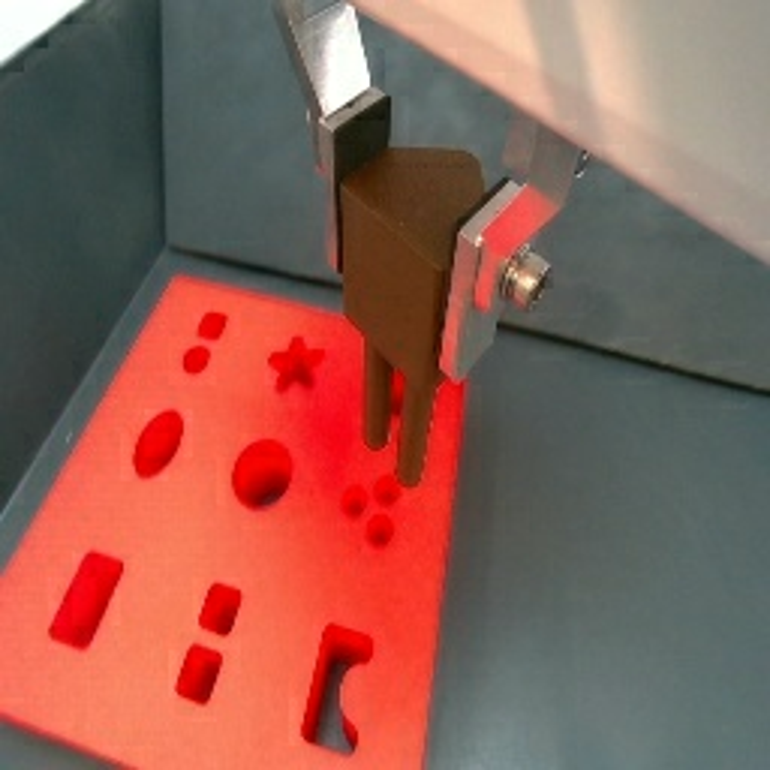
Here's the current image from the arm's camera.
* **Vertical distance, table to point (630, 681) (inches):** 0.0
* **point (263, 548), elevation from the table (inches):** 1.9
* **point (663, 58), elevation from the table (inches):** 10.6
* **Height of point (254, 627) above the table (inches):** 1.9
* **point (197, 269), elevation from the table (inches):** 0.0
